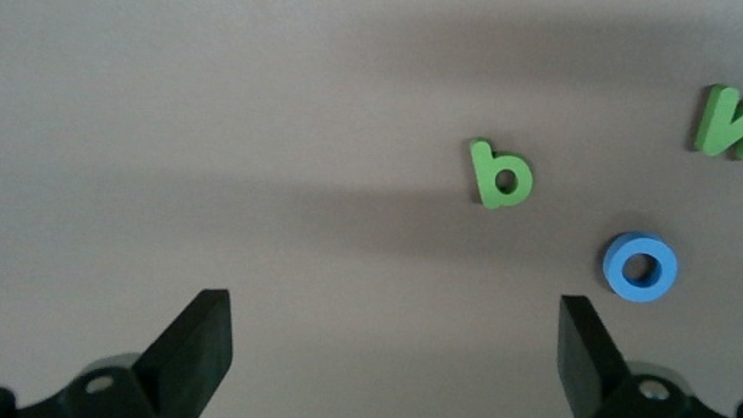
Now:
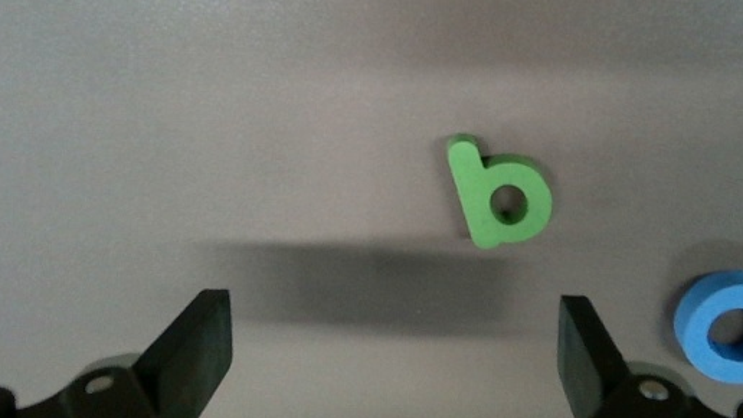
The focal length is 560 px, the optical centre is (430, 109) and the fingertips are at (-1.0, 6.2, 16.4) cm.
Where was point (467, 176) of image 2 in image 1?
[482, 163]
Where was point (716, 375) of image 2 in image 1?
[627, 296]
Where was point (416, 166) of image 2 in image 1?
[449, 155]
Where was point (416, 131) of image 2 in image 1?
[451, 134]
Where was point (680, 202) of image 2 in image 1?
[609, 186]
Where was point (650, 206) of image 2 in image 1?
[591, 188]
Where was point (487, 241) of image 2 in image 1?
[492, 204]
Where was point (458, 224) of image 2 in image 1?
[473, 193]
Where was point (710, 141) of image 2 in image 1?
[628, 150]
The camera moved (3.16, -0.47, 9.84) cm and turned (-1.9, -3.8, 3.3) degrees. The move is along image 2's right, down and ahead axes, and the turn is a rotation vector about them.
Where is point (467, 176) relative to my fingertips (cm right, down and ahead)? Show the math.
Match in image 1: (482, 163)
Lens distortion: small
Corrected for the turn = (482, 163) rotated by (1.9, 3.8, -3.3) degrees = (522, 141)
Parallax in x = 522 - 467 = 55 px
Pixels from centre = 522 - 430 = 92 px
Depth = (focal length * move right - pixels from centre * move ahead) / parallax = (560 * 3.16 - 92 * 9.84) / 55 = (1769.6 - 905.28) / 55 = 864.32 / 55 = 15.7 cm
Right of the camera = (x - centre x) * depth / focal length = (467 - 430) * 15.7 / 560 = 1.0 cm
Down from the camera = (y - centre y) * depth / focal length = (176 - 109) * 15.7 / 560 = 1.9 cm
From the fingertips = (right, down, depth) - fingertips = (1.0, 1.9, 15.7) - (-1.0, 6.2, 16.4) = (2.0, -4.3, -0.7) cm
Between the fingers? no
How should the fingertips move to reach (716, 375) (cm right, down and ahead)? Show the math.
Match in image 1: (627, 296)
Lens distortion: small
Corrected for the turn = (627, 296) rotated by (1.9, 3.8, -3.3) degrees = (678, 267)
Parallax in y = 267 - 375 = -108 px
Pixels from centre = 267 - 109 = 158 px
Depth = (focal length * move down - pixels from centre * move ahead) / parallax = (560 * (-0.47) - 158 * 9.84) / (-108) = (-263.2 - 1554.72) / (-108) = -1817.92 / (-108) = 16.8 cm
Right of the camera: about 8.7 cm
Down from the camera: about 8.1 cm
From the fingertips = (right, down, depth) - fingertips = (8.7, 8.1, 16.8) - (-1.0, 6.2, 16.4) = (9.7, 1.9, 0.4) cm
Between the fingers? no
